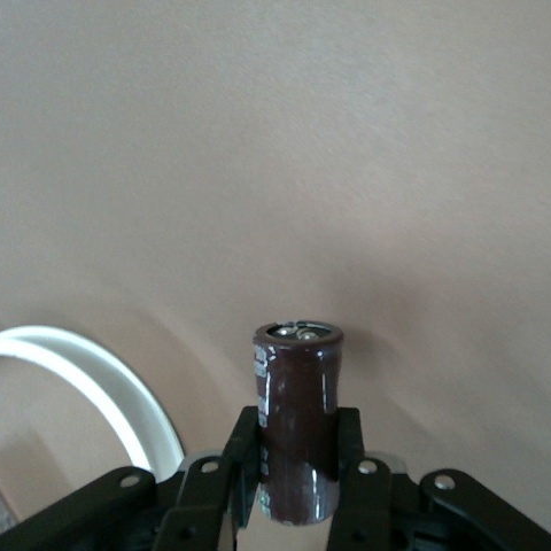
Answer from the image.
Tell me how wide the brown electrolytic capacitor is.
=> 24mm
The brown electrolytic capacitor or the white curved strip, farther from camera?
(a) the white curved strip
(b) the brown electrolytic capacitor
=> (a)
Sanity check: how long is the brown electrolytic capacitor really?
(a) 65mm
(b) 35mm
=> (a)
